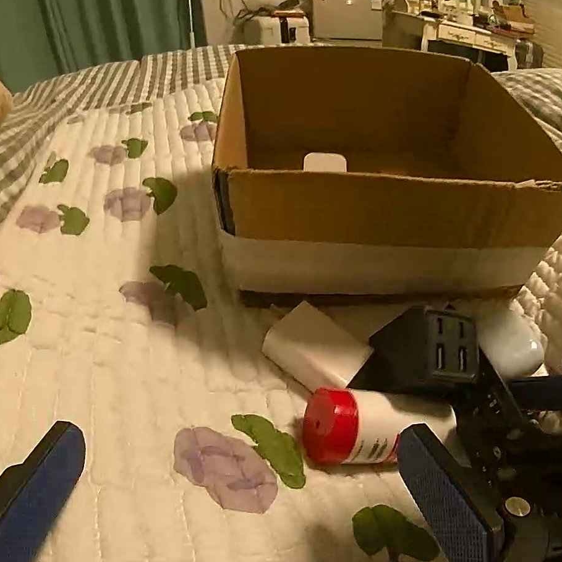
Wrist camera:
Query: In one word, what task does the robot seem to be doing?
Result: Packing
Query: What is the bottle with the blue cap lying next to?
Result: The bottle's cap is red, not blue, and it lies next to a black block with slots in it.
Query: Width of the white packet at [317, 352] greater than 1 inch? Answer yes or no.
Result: Yes
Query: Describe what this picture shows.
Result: A gripper is over a quilted, flower-patterned bed cover with an open cardboard box, a red-capped bottle, a black slotted block and some white items on it.
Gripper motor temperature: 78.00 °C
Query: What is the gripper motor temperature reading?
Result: The gripper motor temperature reads 78.00 °C.
